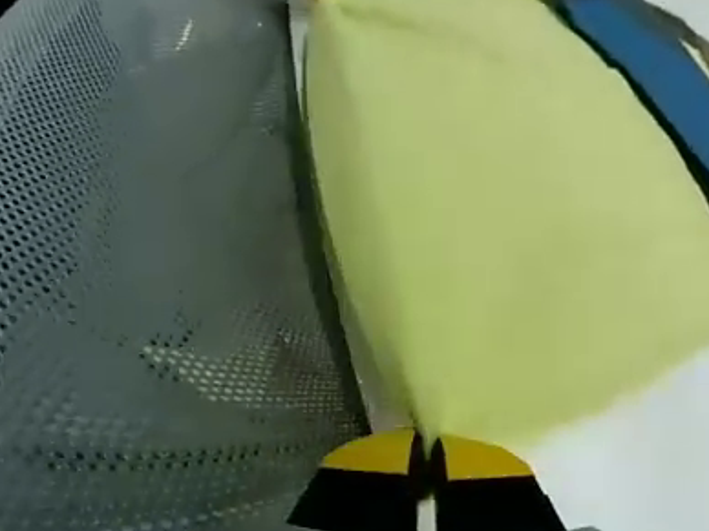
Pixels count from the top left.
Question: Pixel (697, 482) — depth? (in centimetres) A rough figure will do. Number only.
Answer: 11

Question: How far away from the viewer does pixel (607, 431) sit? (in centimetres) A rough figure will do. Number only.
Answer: 13

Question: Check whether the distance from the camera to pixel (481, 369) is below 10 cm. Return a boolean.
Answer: False

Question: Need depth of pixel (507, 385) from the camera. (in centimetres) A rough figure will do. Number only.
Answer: 15

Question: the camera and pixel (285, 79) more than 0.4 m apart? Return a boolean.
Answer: False

